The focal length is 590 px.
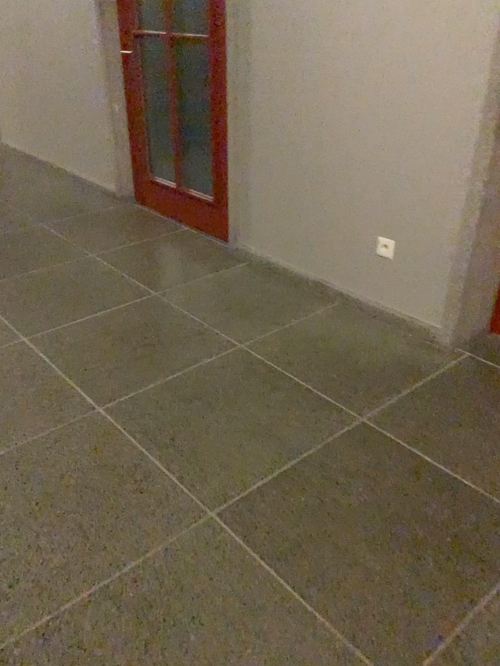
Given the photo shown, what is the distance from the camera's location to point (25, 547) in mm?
1641

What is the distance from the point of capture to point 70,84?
14.1 feet

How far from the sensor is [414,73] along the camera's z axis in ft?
7.44

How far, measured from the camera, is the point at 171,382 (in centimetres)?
235

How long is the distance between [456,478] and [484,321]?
0.97 m

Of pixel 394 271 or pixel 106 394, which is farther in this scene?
pixel 394 271

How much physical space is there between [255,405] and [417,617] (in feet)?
3.15

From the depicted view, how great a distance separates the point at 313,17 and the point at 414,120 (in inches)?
26.3

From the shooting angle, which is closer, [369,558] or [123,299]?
[369,558]

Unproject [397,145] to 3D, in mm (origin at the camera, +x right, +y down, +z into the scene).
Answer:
(603, -767, 2430)

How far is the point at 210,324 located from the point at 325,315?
55 cm

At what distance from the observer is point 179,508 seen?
1.77 m

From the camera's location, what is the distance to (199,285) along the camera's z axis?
314 cm

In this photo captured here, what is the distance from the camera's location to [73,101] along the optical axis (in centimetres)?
435

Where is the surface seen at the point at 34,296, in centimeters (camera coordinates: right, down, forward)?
(-110, -19, 301)

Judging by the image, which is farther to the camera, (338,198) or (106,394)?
(338,198)

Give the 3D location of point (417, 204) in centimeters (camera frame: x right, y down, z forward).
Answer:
(69, -53, 246)

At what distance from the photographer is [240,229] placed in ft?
11.1

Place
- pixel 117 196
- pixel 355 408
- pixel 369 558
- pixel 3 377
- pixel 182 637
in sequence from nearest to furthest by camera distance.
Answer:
1. pixel 182 637
2. pixel 369 558
3. pixel 355 408
4. pixel 3 377
5. pixel 117 196

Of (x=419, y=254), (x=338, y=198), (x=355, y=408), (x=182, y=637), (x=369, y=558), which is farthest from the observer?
(x=338, y=198)

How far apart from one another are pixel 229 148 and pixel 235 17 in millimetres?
635

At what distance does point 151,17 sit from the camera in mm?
3465

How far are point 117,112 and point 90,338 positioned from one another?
205cm
